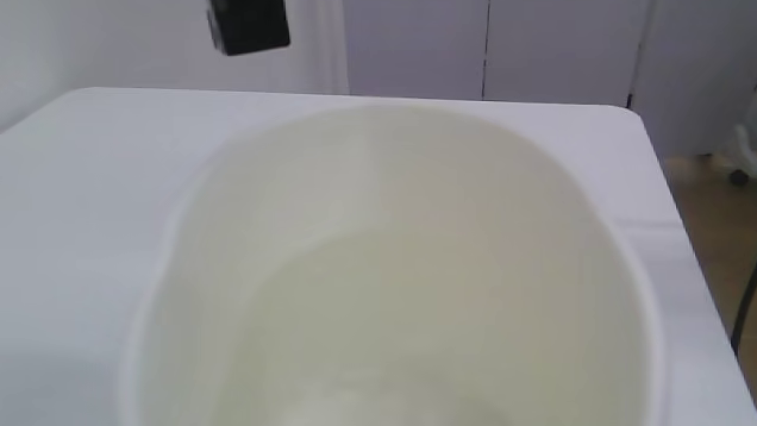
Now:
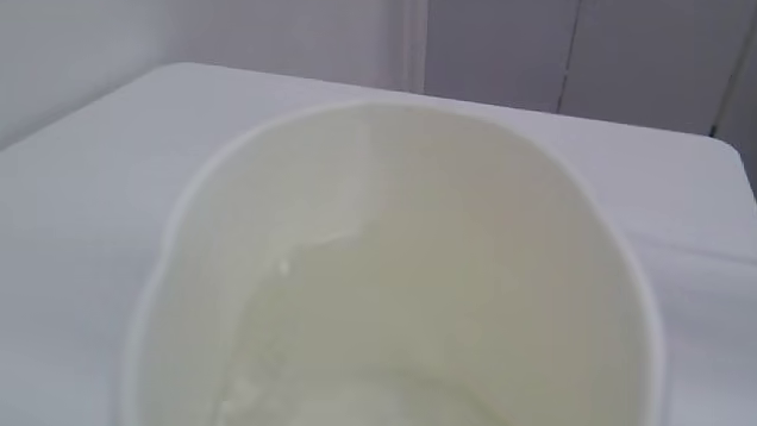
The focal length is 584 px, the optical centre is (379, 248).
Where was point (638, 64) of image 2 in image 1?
[552, 45]
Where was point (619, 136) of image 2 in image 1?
[529, 116]
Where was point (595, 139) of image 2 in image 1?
[507, 122]
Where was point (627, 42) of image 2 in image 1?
[539, 24]
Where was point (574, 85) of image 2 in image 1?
[494, 71]
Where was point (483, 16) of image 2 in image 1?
[398, 12]
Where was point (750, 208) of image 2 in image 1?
[655, 171]
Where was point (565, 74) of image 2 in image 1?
[485, 61]
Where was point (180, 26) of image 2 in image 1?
[78, 52]
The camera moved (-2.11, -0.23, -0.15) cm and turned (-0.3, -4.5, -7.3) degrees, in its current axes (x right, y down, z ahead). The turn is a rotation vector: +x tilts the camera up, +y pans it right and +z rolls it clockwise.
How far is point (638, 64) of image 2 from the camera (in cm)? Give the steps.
Match in image 1: (552, 45)
Lens distortion: small
Without the rotation = (552, 45) rotated by (0.3, 4.5, 7.3) degrees = (629, 63)
Shift in x = 629 - 638 = -9 px, too small to triangulate
Depth ≈ 148.0 cm
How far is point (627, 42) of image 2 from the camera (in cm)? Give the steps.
Match in image 1: (539, 24)
Lens distortion: small
Without the rotation = (539, 24) rotated by (0.3, 4.5, 7.3) degrees = (618, 40)
Shift in x = 618 - 627 = -9 px, too small to triangulate
Depth ≈ 144.9 cm
